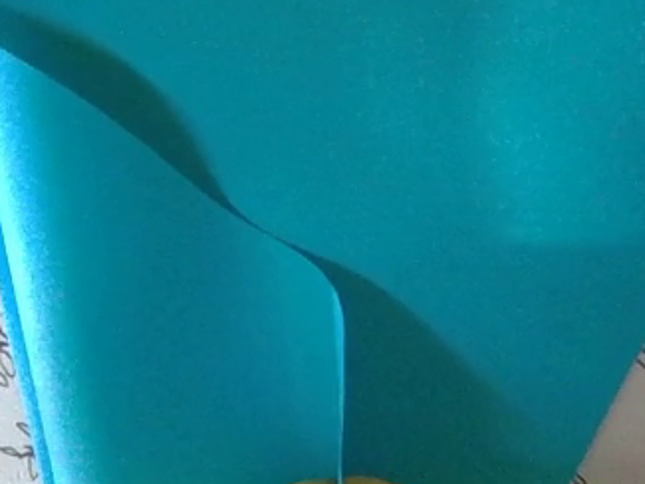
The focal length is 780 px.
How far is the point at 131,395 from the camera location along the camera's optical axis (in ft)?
0.315

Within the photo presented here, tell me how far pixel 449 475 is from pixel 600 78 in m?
0.054

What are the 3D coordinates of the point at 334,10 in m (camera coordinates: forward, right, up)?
(0.100, 0.002, 0.030)

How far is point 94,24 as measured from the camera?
0.100m

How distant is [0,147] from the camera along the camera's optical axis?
0.324ft

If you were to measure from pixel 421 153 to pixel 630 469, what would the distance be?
47mm

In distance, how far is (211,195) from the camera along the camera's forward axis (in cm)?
9.8

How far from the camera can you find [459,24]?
0.099m

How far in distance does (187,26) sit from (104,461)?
5.6 centimetres

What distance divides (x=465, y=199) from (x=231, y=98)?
0.106 feet

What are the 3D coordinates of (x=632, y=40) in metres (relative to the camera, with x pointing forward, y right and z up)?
(0.099, 0.040, 0.026)

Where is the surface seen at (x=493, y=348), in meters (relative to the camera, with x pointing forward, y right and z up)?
(0.096, 0.021, -0.013)

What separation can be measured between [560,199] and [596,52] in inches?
0.78

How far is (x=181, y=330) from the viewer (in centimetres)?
9.6

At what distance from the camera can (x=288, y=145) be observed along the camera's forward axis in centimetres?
9.8

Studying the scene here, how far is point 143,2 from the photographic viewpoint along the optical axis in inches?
3.97

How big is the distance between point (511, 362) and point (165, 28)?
0.200 ft

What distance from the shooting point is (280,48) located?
0.327ft
